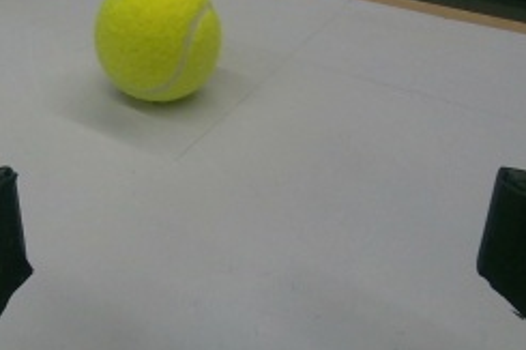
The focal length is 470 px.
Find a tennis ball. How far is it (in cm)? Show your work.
Pixel: (157, 20)
Endpoints: (95, 35), (220, 35)
Size in the image = 220 - 95 = 125 px
Actual size ≈ 6.1 cm
Depth = focal length * actual size / size in the image = 470 * 6.1 / 125 = 22.9 cm
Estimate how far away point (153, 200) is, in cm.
19.5
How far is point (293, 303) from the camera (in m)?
0.158
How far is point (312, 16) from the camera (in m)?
0.371
